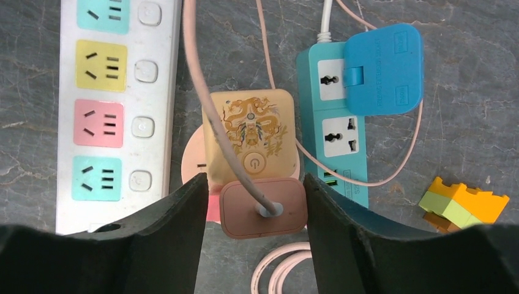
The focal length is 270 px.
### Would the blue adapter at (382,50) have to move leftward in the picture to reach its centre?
Yes

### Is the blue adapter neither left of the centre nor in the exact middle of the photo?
Yes

